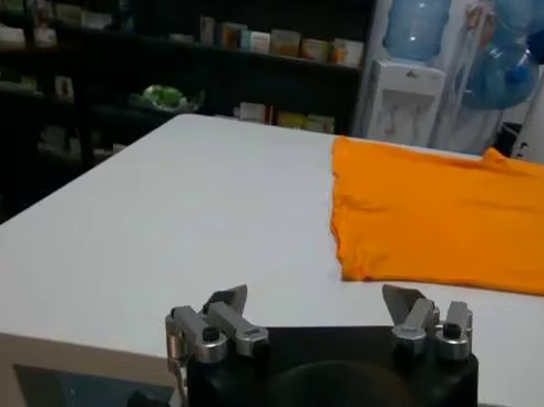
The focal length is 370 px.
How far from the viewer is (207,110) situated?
2.134m

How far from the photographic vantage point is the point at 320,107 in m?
2.031

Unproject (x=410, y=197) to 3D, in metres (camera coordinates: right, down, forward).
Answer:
(0.200, -0.009, 0.509)

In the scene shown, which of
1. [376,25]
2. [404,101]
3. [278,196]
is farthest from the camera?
[376,25]

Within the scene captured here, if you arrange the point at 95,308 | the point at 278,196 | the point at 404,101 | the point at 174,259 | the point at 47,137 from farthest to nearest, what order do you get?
the point at 47,137, the point at 404,101, the point at 278,196, the point at 174,259, the point at 95,308

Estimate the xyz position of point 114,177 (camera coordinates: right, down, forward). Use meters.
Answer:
(-0.201, -0.033, 0.486)

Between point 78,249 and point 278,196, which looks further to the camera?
point 278,196

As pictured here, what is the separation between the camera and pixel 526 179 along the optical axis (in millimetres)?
618

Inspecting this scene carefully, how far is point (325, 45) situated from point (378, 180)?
1481mm

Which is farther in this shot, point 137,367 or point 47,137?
point 47,137

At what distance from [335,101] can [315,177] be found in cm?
157.2

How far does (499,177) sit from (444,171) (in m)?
0.101

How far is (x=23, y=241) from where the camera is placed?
0.350m

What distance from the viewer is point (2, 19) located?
1981mm

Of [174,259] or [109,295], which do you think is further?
[174,259]

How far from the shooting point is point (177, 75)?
6.813ft

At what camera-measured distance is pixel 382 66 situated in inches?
61.53

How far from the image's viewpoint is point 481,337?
0.915ft

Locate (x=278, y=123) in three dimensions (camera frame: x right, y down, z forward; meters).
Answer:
(0.041, -0.441, 2.012)

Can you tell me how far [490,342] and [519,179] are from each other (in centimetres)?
46.2

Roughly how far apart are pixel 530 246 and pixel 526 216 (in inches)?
3.70

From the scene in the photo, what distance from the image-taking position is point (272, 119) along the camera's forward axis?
2021mm

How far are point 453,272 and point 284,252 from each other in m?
0.172
